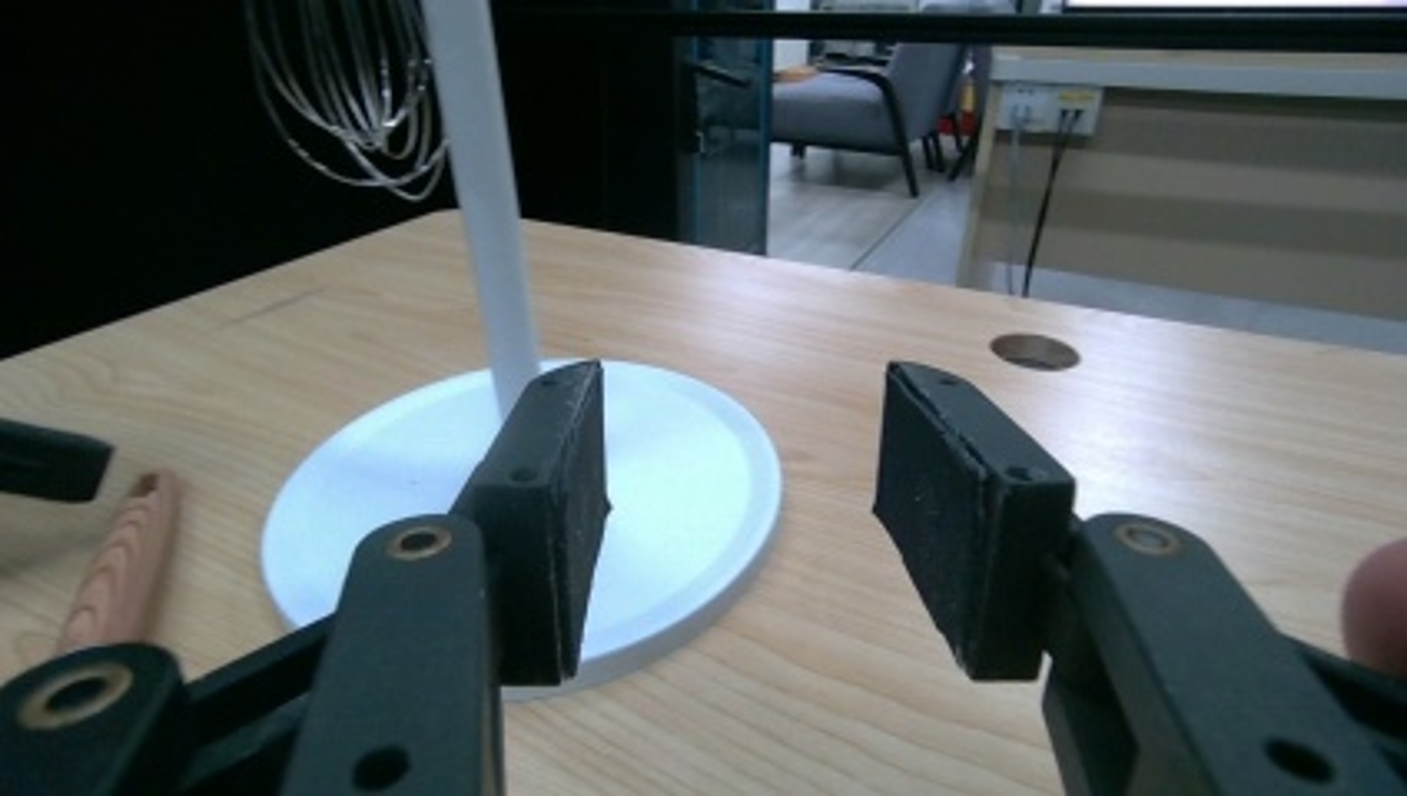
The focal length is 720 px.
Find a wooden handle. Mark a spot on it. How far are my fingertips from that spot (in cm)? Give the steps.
Where the fingertips would meet: pixel (758, 439), depth ≈ 11.2 cm
Wooden handle: pixel (111, 611), depth ≈ 23.2 cm
Forward = object depth - fingertip depth = 23.2 - 11.2 = 12.0 cm
Right of the fingertips ≈ -20.0 cm
Down from the fingertips ≈ 6.3 cm
Straight-line distance = sqrt(forward^2 + right^2 + down^2) = sqrt(12.0^2 + (-20.0)^2 + 6.3^2) = 24.2 cm
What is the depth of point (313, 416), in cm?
37.1
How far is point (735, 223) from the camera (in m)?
2.02
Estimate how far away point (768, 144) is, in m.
2.03
